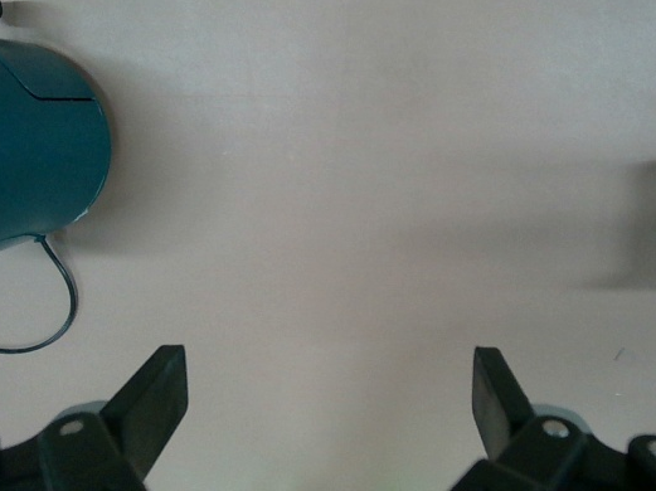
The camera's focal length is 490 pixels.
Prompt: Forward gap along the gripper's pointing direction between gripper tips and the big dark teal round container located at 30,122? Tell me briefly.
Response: Estimated 30.3 cm.

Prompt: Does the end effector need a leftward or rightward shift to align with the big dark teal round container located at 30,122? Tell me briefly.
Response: Pretty sure it's left.

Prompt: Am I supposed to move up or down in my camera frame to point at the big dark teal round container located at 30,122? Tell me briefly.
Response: Up in the wrist-cam view.

